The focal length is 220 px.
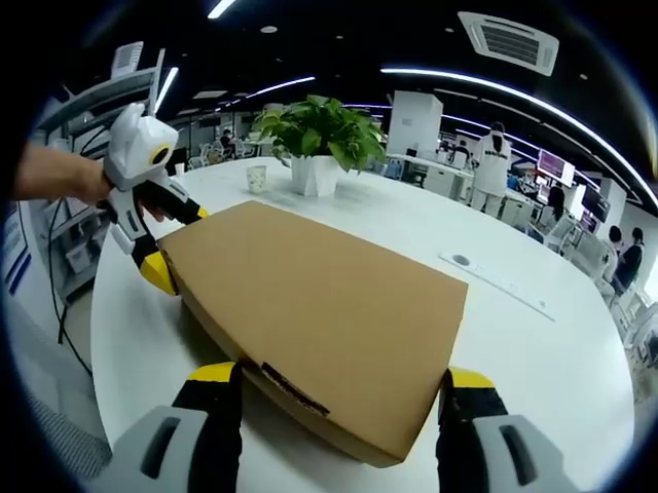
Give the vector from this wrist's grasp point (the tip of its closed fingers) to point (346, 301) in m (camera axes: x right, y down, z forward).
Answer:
(-0.006, -0.034, 0.005)

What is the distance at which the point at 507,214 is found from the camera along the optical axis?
2.108 meters

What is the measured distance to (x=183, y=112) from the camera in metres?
3.892

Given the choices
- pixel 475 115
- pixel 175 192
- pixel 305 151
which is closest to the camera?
pixel 175 192

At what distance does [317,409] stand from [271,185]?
76.7 centimetres

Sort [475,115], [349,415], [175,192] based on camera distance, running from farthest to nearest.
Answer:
[475,115] → [175,192] → [349,415]

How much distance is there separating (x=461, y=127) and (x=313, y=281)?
23.222ft

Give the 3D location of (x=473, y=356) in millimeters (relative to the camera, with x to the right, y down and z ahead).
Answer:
(158, 107, 203)

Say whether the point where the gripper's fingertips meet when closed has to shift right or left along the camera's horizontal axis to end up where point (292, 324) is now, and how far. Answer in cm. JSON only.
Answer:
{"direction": "left", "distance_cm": 3.7}

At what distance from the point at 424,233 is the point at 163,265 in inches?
19.32

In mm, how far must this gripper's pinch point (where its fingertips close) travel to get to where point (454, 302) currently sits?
78

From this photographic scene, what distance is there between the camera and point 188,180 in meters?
0.845

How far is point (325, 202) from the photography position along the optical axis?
579mm

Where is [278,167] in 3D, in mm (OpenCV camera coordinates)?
(-325, -527, 1045)

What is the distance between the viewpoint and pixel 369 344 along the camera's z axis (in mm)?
106

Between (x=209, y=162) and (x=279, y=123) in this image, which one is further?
(x=209, y=162)

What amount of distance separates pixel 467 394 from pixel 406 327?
5.5cm

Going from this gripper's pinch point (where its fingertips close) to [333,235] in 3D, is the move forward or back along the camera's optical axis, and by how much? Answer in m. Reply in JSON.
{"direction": "forward", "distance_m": 0.077}

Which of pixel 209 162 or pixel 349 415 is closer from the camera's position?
pixel 349 415

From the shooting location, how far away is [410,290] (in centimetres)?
14.6

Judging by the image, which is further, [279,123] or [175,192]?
[279,123]

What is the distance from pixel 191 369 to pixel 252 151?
20.485 feet

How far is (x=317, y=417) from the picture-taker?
7.8cm

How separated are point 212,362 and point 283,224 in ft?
0.527

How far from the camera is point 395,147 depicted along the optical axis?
15.309 ft

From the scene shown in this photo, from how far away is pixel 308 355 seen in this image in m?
0.098

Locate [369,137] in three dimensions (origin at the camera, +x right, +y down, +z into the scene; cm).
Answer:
(8.4, -35.5, 51.6)
